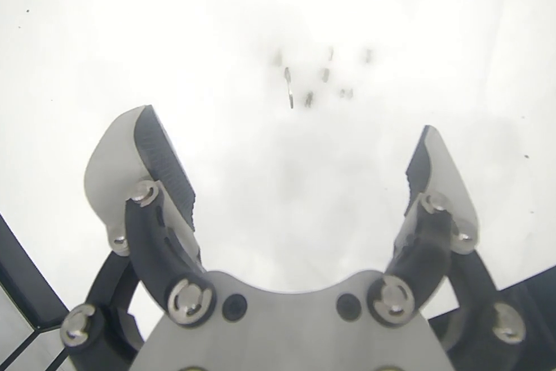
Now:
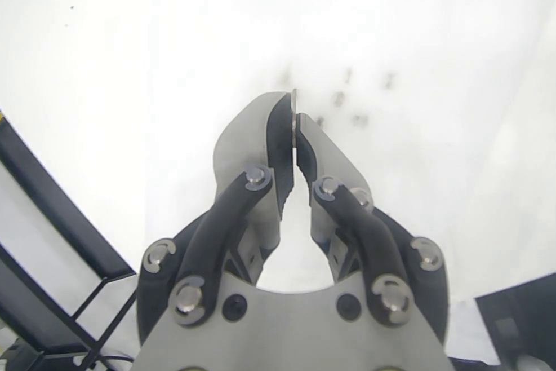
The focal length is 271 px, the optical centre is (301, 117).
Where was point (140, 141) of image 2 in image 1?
[76, 146]
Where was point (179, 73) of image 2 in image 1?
[122, 77]
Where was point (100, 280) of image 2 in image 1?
[33, 330]
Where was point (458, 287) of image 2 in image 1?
hidden
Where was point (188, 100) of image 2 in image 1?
[129, 105]
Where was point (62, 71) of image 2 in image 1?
[7, 72]
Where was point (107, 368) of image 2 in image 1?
out of view
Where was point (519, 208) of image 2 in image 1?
hidden
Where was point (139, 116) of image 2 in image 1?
[78, 120]
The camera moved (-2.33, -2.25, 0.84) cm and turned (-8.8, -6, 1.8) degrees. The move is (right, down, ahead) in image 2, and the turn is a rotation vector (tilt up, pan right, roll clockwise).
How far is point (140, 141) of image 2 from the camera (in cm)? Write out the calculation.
In image 1: (76, 146)
Lens distortion: too large to triangulate
Depth ~ 20.2 cm
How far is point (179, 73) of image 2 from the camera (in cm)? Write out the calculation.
In image 1: (122, 77)
Lens distortion: small
With the camera's turn undone = (122, 77) rotated by (8.8, 6, -1.8) degrees = (154, 42)
Parallax in y = 42 - 73 = -31 px
Pixels from centre = 42 - 117 = -75 px
Depth = (focal length * move down - pixels from centre * move ahead) / parallax = (271 * (-2.25) - (-75) * 0.84) / (-31) = (-609.75 - (-63)) / (-31) = -546.75 / (-31) = 17.6 cm
